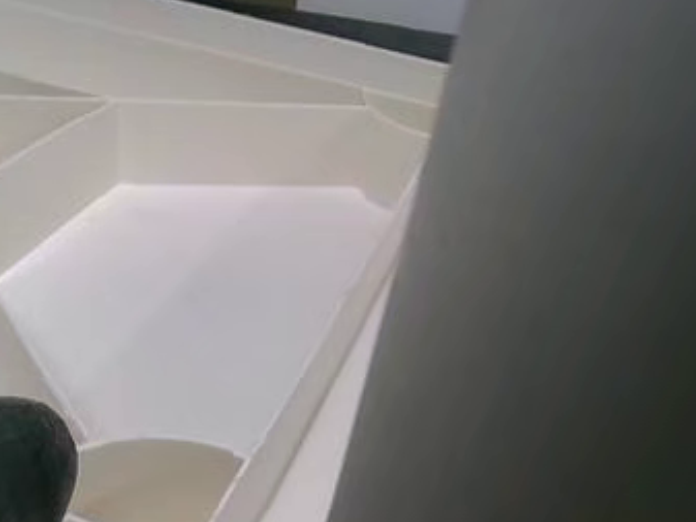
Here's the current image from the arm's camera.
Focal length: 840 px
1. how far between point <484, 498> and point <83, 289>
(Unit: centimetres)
15.4 centimetres
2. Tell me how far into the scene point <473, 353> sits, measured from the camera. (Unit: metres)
0.048 metres
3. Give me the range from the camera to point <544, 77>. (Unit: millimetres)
45 millimetres
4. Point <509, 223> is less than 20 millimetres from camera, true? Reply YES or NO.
NO
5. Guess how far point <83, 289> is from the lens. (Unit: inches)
7.4 inches
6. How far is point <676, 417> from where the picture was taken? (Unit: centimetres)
4.8 centimetres
